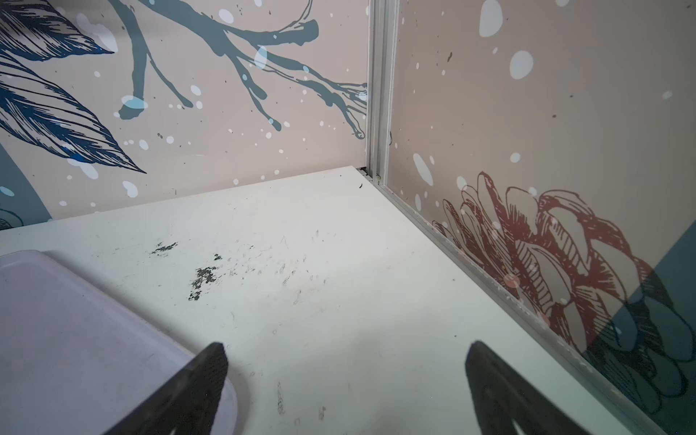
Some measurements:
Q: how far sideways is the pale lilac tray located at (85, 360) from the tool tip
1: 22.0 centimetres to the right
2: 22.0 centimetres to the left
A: 2: 22.0 centimetres to the left
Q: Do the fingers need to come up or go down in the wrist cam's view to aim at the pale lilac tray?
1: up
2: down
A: 2: down
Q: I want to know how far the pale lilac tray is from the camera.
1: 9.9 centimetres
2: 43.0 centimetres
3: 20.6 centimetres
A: 3: 20.6 centimetres
